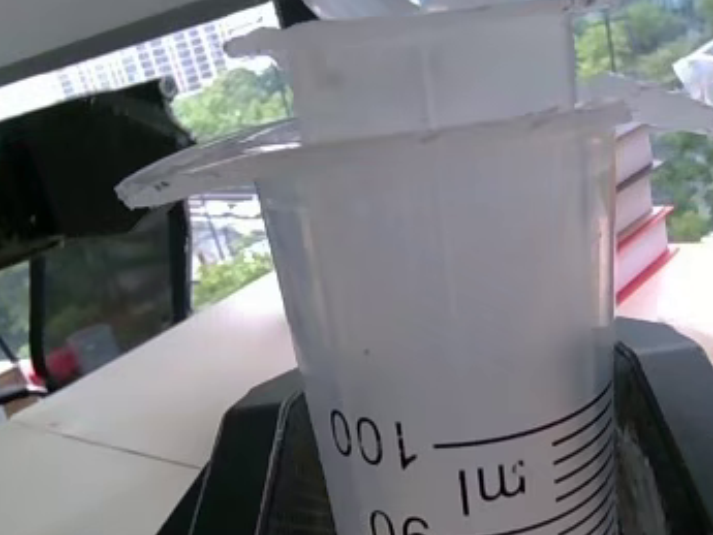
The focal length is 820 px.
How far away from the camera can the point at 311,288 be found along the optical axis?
0.076 metres

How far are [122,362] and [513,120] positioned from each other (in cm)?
64.9

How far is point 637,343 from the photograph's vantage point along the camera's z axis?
3.21 inches

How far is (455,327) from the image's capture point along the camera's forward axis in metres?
0.072

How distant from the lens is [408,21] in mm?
68

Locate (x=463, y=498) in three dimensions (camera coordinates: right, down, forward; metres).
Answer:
(0.010, 0.022, 0.076)

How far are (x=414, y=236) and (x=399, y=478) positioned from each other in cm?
2.4

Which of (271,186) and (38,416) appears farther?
(38,416)

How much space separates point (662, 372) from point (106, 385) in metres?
0.609

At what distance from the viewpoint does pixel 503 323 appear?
0.072 metres

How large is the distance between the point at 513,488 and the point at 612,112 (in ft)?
0.117

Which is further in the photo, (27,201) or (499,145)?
(27,201)

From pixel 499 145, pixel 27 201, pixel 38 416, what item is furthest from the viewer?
pixel 38 416

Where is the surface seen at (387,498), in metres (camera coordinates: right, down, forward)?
(0.003, 0.022, 0.078)

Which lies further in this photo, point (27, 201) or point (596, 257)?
point (27, 201)

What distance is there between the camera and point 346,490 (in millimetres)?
81

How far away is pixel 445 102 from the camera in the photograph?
69 millimetres

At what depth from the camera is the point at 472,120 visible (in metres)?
0.070

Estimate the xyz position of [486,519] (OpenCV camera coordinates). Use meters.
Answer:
(0.013, 0.024, 0.077)

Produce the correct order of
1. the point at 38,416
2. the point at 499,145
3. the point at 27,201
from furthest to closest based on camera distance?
1. the point at 38,416
2. the point at 27,201
3. the point at 499,145

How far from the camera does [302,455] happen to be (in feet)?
0.271
